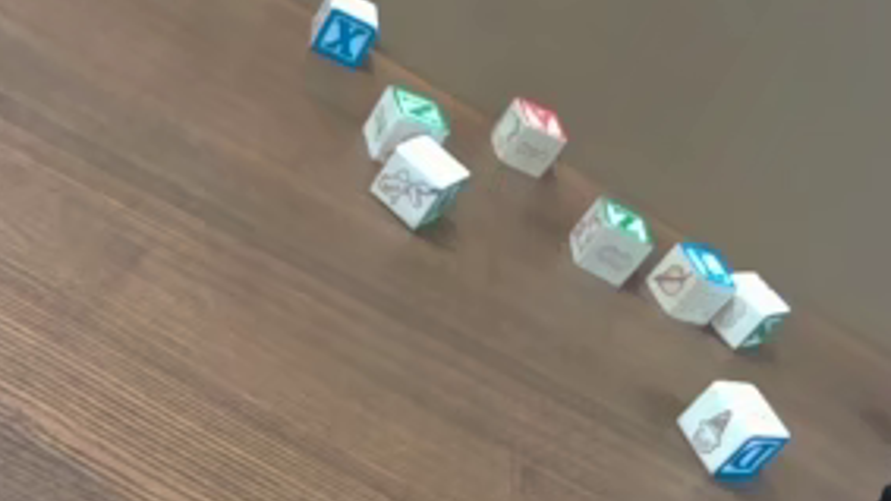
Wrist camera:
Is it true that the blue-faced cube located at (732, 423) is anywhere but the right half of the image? no
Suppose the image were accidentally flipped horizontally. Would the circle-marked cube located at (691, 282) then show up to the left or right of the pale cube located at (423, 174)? left
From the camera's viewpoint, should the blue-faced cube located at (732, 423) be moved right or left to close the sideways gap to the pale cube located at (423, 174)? left
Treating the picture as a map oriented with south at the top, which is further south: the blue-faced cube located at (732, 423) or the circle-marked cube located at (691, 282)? the circle-marked cube
